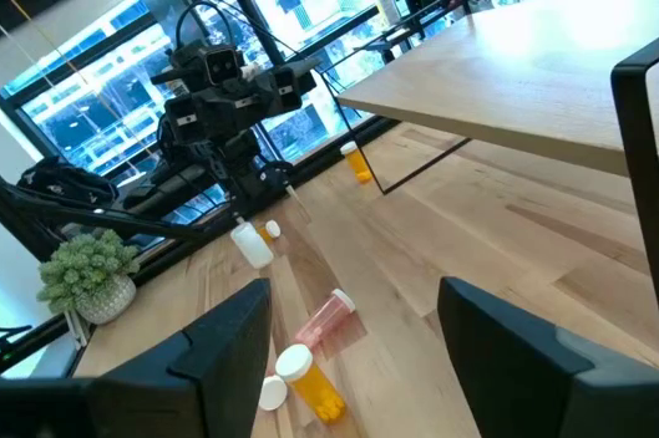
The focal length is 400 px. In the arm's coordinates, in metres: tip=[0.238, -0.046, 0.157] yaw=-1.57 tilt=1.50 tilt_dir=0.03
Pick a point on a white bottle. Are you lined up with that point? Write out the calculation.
White bottle: at (247, 238)
Spot straight below the gripper: below the picture
Gap right in the picture ~ -0.186 m
Gap up in the picture ~ 0.391 m
Picture right, in the arm's axes = (cos(yaw), sin(yaw)) = (cos(-1.57), sin(-1.57)) = (0.001, -1.000)
Picture up, in the arm's axes = (-sin(yaw), cos(yaw)) = (1.000, 0.001)
Move = gap right * picture right + gap up * picture up = -0.186 * (0.001, -1.000) + 0.391 * (1.000, 0.001) = (0.391, 0.186) m
New position = tip + move = (0.238, -0.046) + (0.391, 0.186) = (0.629, 0.140) m
Length of the move = sqrt(0.391**2 + 0.186**2) = 0.433 m
Lined up (within 0.02 m)? 0.433 >= 0.02, so no
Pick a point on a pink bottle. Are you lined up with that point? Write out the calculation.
Pink bottle: at (338, 306)
Spot straight below the gripper: below the picture
Gap right in the picture ~ -0.077 m
Gap up in the picture ~ 0.223 m
Picture right, in the arm's axes = (cos(yaw), sin(yaw)) = (cos(-1.57), sin(-1.57)) = (0.001, -1.000)
Picture up, in the arm's axes = (-sin(yaw), cos(yaw)) = (1.000, 0.001)
Move = gap right * picture right + gap up * picture up = -0.077 * (0.001, -1.000) + 0.223 * (1.000, 0.001) = (0.223, 0.077) m
New position = tip + move = (0.238, -0.046) + (0.223, 0.077) = (0.461, 0.031) m
Length of the move = sqrt(0.223**2 + 0.077**2) = 0.236 m
Lined up (within 0.02 m)? 0.236 >= 0.02, so no
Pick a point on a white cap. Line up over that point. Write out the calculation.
White cap: at (294, 361)
Spot straight below the gripper: below the picture
Gap right in the picture ~ -0.092 m
Gap up in the picture ~ 0.118 m
Picture right, in the arm's axes = (cos(yaw), sin(yaw)) = (cos(-1.57), sin(-1.57)) = (0.001, -1.000)
Picture up, in the arm's axes = (-sin(yaw), cos(yaw)) = (1.000, 0.001)
Move = gap right * picture right + gap up * picture up = -0.092 * (0.001, -1.000) + 0.118 * (1.000, 0.001) = (0.118, 0.092) m
New position = tip + move = (0.238, -0.046) + (0.118, 0.092) = (0.356, 0.046) m
Length of the move = sqrt(0.118**2 + 0.092**2) = 0.150 m
Lined up before moving (within 0.02 m)? 0.150 >= 0.02, so no
